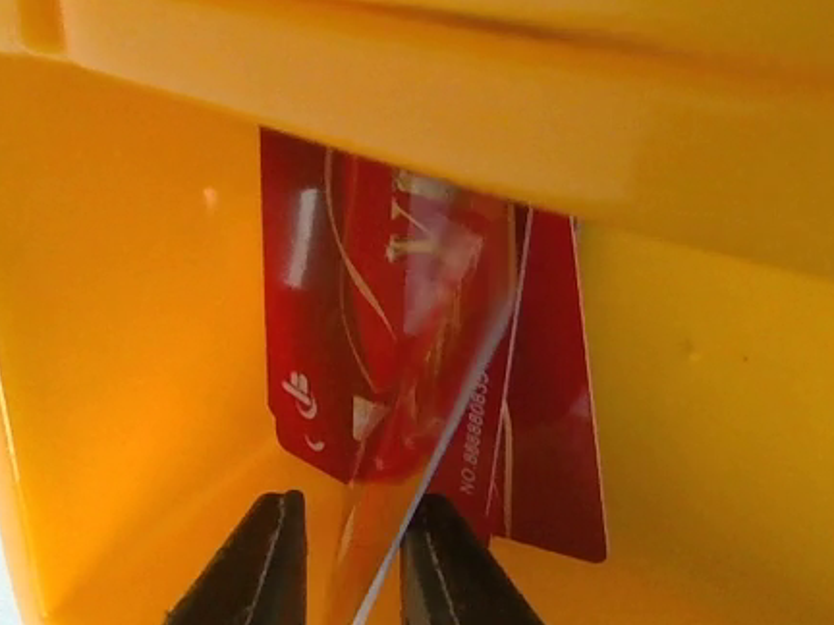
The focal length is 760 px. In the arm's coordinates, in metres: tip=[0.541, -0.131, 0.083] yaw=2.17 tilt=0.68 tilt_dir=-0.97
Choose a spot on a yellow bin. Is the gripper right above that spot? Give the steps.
Yellow bin: pixel (750, 126)
Where the gripper would land: (511, 385)
Offset right in the image: about 0.036 m
Offset up in the image: about 0.060 m
Image right, in the arm's axes = (cos(yaw), sin(yaw)) = (cos(2.17), sin(2.17)) = (-0.564, 0.826)
Image up, in the arm's axes = (-sin(yaw), cos(yaw)) = (-0.826, -0.564)
Move = offset right * image right + offset up * image up = 0.036 * (-0.564, 0.826) + 0.060 * (-0.826, -0.564) = (-0.070, -0.004) m
New position = tip + move = (0.541, -0.131) + (-0.070, -0.004) = (0.471, -0.135) m
Length of the move = sqrt((-0.070)^2 + (-0.004)^2) = 0.070 m
Lined up (within 0.02 m)? 0.070 >= 0.02, so no
